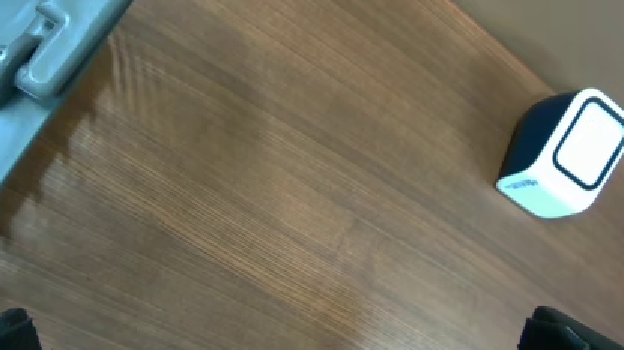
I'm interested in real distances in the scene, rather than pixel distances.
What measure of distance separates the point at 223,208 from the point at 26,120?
298 mm

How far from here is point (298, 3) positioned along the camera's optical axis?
47.1 centimetres

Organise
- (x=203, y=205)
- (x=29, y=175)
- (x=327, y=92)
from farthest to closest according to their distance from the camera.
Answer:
(x=327, y=92), (x=203, y=205), (x=29, y=175)

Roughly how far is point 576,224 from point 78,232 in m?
0.55

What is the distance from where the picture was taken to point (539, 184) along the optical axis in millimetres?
508

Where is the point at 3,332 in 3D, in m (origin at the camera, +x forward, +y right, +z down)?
(0.083, -0.054, 0.028)

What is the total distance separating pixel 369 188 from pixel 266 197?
0.348 feet

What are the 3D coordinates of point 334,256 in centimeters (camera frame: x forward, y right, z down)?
(45.6, 2.0, 7.5)

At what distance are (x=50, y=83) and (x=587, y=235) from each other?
633mm

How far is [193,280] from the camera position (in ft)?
1.30

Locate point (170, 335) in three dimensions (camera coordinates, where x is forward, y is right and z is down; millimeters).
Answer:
(385, -113, 128)

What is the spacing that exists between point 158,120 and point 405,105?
25.1cm

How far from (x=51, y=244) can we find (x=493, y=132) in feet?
1.51

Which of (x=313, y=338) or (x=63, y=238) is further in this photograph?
(x=313, y=338)

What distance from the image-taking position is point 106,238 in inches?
14.64

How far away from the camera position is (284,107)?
45.2cm

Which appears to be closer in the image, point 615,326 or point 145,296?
point 145,296

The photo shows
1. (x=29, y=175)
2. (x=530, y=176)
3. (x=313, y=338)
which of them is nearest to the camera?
(x=29, y=175)

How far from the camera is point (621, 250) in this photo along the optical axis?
62.7cm

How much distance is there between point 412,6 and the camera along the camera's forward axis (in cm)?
53.2

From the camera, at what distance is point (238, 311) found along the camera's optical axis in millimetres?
411

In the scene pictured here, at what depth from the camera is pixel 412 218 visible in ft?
1.64
